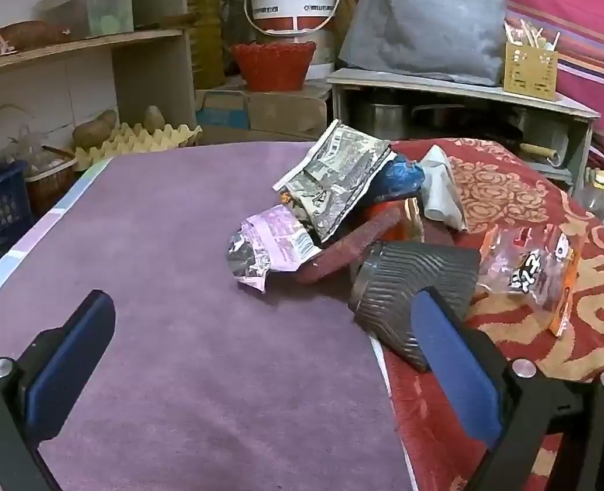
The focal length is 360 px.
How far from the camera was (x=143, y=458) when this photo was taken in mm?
157

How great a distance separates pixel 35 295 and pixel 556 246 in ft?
1.403

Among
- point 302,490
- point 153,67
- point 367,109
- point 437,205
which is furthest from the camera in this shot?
point 367,109

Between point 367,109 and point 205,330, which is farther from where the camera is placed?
point 367,109

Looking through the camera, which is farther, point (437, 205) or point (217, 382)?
point (437, 205)

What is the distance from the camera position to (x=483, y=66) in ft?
2.560

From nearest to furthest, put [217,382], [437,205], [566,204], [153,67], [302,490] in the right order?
1. [302,490]
2. [217,382]
3. [437,205]
4. [566,204]
5. [153,67]

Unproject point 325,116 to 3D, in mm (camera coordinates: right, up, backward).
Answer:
(56, 285, -772)

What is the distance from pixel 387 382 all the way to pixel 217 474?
0.365ft

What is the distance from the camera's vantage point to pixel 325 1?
90.6 cm

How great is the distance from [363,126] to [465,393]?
39.16 inches

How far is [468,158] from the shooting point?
0.512m

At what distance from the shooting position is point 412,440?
0.566 ft

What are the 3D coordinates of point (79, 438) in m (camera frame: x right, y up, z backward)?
(-0.121, -0.118, -0.158)

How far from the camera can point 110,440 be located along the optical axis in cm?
16.2

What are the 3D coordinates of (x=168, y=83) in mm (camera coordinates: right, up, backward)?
(-341, 410, -815)

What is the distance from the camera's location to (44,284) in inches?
10.57

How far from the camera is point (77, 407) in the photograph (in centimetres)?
17.5

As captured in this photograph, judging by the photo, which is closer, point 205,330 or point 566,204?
point 205,330

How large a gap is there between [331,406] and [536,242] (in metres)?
0.192

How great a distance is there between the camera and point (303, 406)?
0.195 meters

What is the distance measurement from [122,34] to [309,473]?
73.1 cm

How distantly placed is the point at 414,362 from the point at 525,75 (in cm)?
86.3
